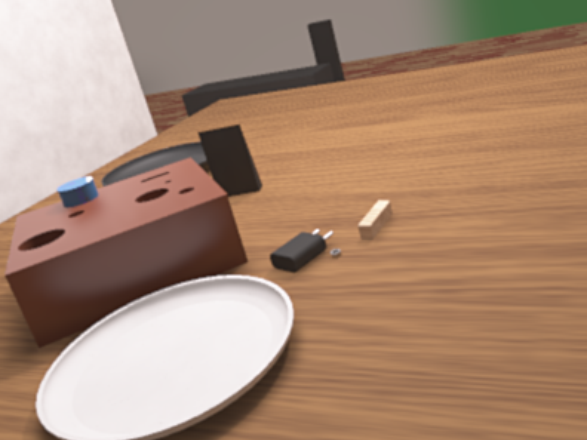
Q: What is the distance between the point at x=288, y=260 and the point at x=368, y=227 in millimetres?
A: 87 mm
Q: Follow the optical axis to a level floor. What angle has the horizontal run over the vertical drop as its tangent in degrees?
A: 68 deg
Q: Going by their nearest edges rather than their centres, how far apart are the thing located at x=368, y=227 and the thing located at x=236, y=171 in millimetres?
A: 222 mm
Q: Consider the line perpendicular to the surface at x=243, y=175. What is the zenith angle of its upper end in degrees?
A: 90 deg
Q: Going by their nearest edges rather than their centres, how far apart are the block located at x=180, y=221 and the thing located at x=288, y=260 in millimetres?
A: 38 mm
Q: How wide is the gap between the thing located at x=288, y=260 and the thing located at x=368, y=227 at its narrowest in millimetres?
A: 27 mm
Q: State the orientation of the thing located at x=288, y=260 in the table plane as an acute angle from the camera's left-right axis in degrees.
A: 47 deg
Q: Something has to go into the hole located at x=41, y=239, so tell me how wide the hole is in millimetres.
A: 45 mm
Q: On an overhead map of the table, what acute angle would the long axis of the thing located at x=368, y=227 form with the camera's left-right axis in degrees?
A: 61 deg
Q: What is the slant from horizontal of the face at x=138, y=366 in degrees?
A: 0 deg
